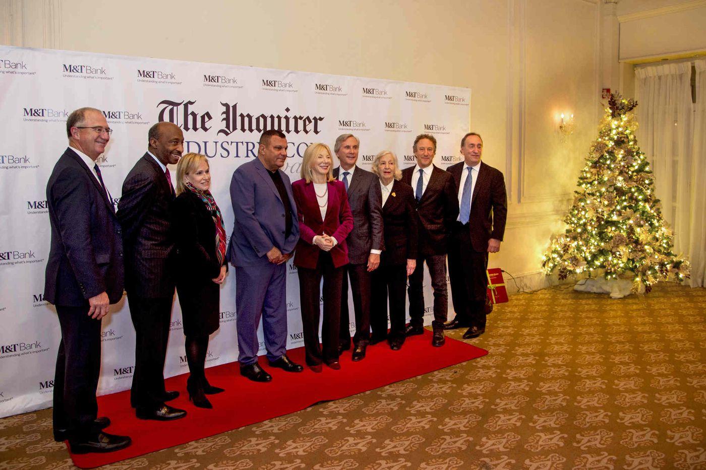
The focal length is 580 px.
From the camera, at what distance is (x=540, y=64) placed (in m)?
7.29

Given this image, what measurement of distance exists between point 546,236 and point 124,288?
5.69 metres

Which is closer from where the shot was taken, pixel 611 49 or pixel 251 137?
pixel 251 137

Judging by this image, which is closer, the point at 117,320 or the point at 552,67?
the point at 117,320

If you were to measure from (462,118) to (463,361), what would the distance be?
252 cm

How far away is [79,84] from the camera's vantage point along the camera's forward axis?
12.2 feet

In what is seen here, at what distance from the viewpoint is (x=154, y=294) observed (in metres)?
3.32

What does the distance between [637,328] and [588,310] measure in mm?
748

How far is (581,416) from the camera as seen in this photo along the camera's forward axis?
3561 millimetres

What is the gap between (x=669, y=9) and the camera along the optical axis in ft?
24.7

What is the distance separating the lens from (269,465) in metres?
2.99

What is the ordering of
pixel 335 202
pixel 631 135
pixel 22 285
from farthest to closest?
pixel 631 135
pixel 335 202
pixel 22 285

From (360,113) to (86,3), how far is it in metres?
2.26

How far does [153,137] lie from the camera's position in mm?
3391

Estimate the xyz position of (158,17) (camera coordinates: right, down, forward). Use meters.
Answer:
(-1.47, -1.64, 4.36)

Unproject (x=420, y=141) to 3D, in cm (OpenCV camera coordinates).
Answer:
(58, -81, 500)

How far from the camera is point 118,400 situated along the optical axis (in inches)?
149

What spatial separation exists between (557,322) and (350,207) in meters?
2.64

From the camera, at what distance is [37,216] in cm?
365

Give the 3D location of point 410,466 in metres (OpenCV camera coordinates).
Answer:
(0.29, 1.19, 2.97)

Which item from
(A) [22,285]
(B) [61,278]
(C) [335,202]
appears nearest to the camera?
(B) [61,278]

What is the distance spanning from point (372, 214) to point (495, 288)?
2.59 meters

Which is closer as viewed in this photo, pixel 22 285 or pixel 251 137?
pixel 22 285
